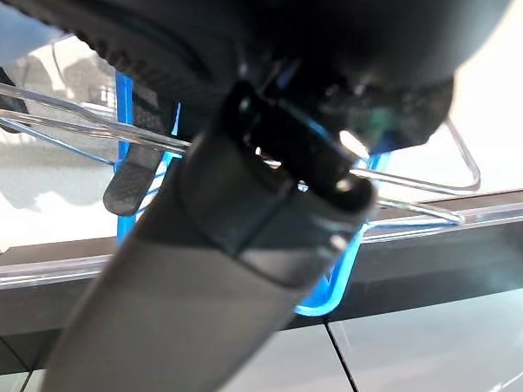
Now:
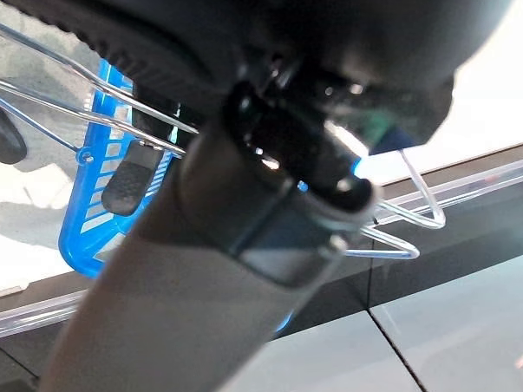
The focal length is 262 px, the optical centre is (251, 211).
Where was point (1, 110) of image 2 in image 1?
[12, 84]
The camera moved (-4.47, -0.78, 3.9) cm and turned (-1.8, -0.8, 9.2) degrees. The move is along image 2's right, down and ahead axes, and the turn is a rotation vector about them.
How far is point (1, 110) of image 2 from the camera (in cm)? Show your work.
Match in image 1: (12, 84)
Lens distortion: small
Corrected for the turn = (12, 84) rotated by (1.8, 0.8, -9.2) degrees = (-2, 115)
Parallax in y = 115 - 110 = 5 px, too small to triangulate
Depth: about 40.7 cm
